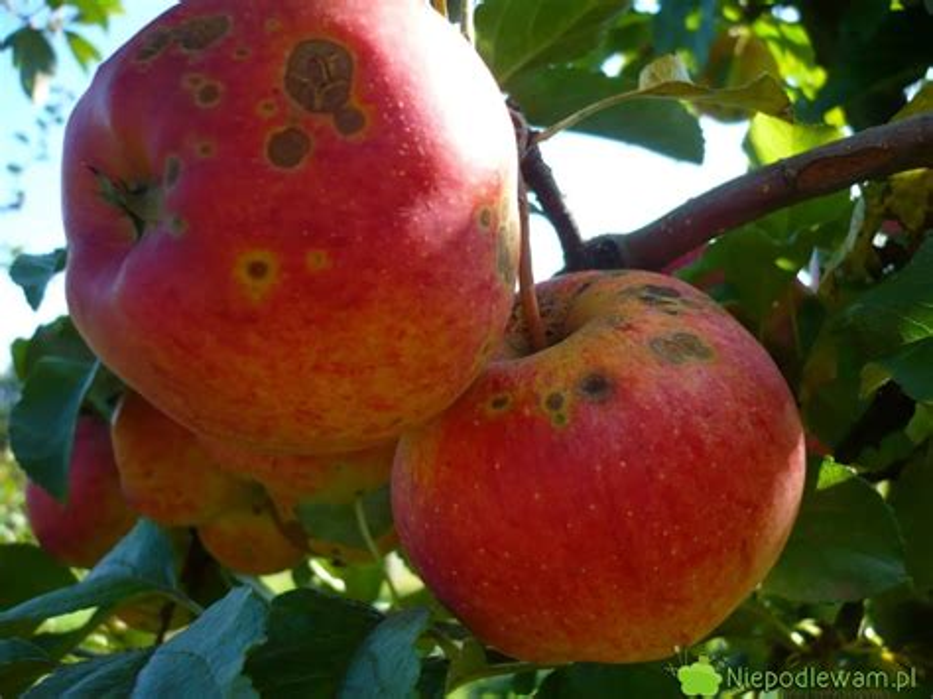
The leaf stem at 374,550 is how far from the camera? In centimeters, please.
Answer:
about 41.8 centimeters
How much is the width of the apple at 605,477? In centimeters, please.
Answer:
about 7.2 centimeters
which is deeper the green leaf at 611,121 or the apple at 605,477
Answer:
the green leaf
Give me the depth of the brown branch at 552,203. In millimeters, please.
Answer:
about 368 millimeters
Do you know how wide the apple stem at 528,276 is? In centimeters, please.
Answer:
about 0.3 centimeters
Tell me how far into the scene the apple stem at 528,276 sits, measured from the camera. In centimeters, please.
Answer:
about 34.4 centimeters
